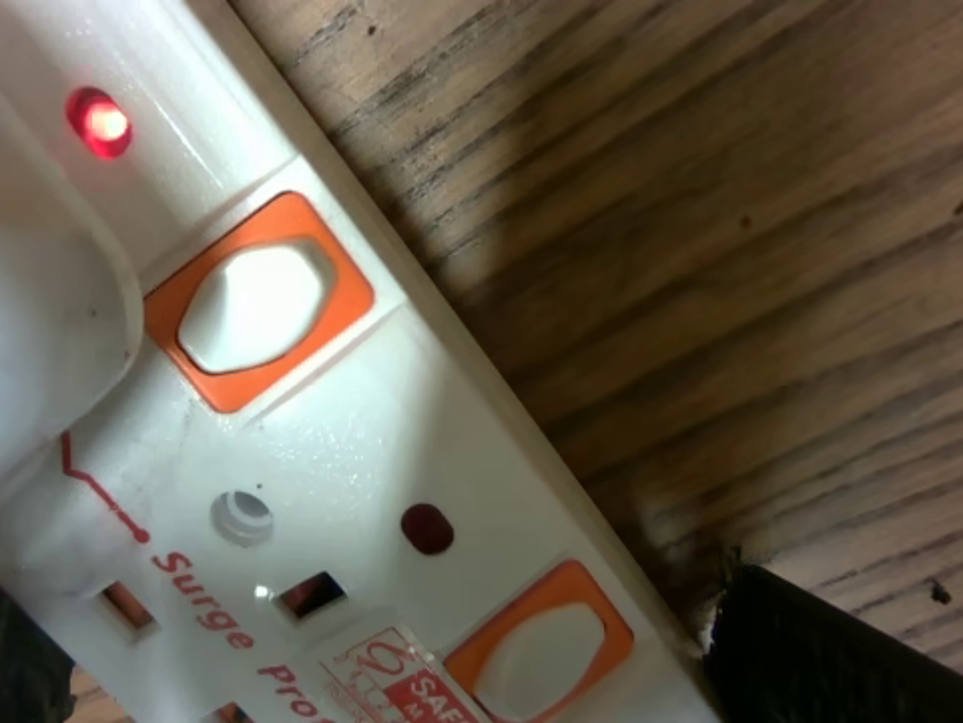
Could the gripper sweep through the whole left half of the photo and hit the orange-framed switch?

Yes

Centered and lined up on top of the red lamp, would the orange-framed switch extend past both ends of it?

Yes

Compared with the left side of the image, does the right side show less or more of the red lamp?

Less

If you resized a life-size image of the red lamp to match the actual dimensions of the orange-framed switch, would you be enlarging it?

Yes

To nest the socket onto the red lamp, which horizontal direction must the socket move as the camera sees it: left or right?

Left

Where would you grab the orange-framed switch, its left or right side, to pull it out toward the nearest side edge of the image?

Left

